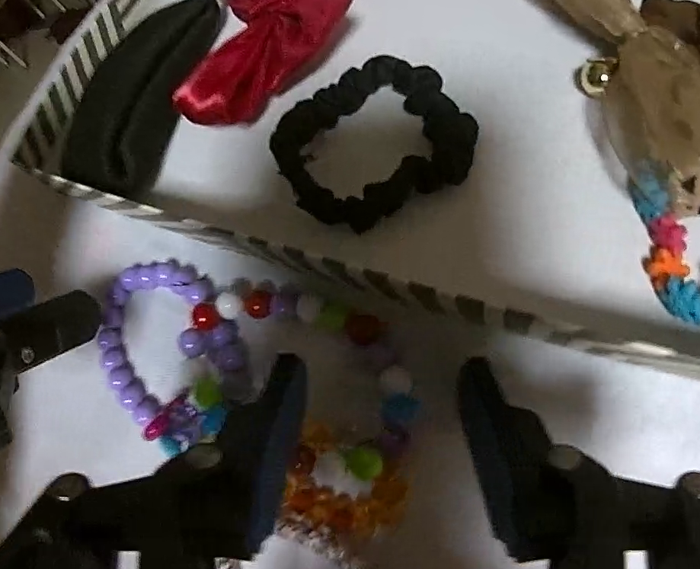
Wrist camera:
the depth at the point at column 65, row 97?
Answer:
19.3 cm
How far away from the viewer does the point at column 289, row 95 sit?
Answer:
17.6 cm
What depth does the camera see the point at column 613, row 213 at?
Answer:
12.7 cm
